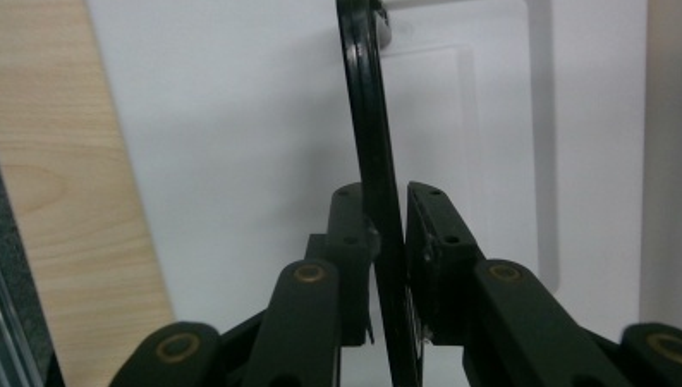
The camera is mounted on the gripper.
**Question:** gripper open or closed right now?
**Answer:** The gripper is closed, apart from the thin bar between its fingers.

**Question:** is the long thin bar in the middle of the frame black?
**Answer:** Yes, it's black.

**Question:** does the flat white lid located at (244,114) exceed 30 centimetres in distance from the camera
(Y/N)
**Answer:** N

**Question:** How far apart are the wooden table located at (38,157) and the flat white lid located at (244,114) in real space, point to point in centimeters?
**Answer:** 7.9

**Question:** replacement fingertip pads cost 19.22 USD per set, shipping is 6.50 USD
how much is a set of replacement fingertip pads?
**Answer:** A set of replacement fingertip pads costs 19.22 USD.

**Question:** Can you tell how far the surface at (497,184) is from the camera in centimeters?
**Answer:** 15.5

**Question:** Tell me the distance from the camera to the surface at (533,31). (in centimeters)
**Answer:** 14.0

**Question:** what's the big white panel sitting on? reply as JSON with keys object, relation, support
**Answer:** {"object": "white panel", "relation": "on", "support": "wooden table"}

